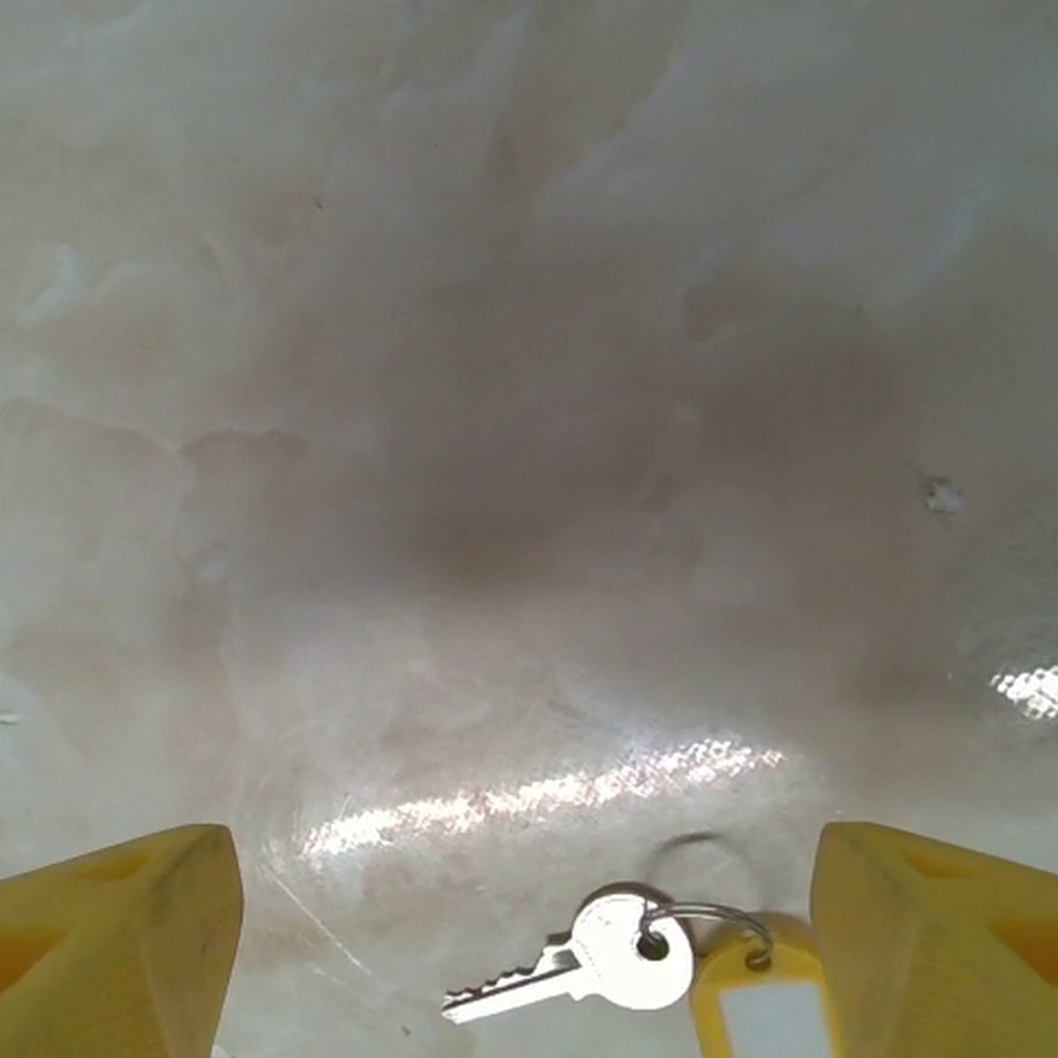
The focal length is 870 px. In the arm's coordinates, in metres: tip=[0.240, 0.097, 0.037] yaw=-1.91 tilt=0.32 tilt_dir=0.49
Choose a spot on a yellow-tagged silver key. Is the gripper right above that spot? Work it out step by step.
Yellow-tagged silver key: pixel (577, 970)
Where the gripper would land: (575, 740)
Error right in the image ≈ 0.001 m
Error up in the image ≈ -0.038 m
Image right, in the arm's axes = (cos(yaw), sin(yaw)) = (cos(-1.91), sin(-1.91)) = (-0.333, -0.943)
Image up, in the arm's axes = (-sin(yaw), cos(yaw)) = (0.943, -0.333)
Move = error right × image right + error up × image up = 0.001 × (-0.333, -0.943) + (-0.038) × (0.943, -0.333) = (-0.036, 0.012) m
New position = tip + move = (0.240, 0.097) + (-0.036, 0.012) = (0.204, 0.109) m
Length of the move = √((-0.036)² + 0.012²) = 0.038 m
Lined up (within 0.02 m)? 0.038 ≥ 0.02, so no
